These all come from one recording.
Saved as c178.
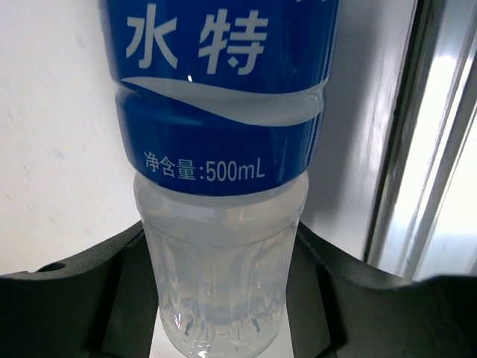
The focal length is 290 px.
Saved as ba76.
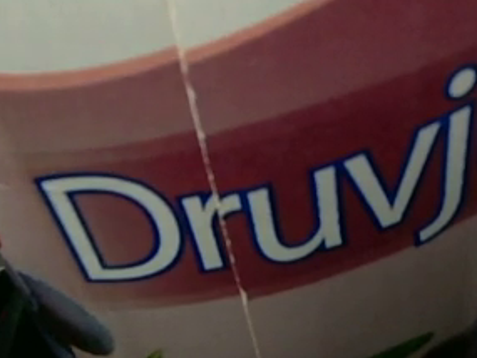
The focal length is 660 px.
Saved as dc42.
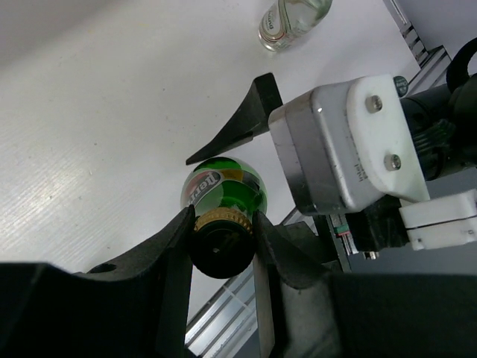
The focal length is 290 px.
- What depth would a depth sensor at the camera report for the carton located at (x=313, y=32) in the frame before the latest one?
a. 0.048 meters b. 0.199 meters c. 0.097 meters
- a.
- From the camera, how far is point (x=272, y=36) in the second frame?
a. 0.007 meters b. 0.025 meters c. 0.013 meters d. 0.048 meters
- d.
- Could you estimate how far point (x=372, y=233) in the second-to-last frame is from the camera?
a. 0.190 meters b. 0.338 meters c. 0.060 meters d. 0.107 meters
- c.
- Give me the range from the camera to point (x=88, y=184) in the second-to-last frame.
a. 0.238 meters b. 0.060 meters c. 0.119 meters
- b.
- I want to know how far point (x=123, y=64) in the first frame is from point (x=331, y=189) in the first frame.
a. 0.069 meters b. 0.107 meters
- b.
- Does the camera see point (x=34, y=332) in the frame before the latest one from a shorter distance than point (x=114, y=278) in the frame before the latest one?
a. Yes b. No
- b.
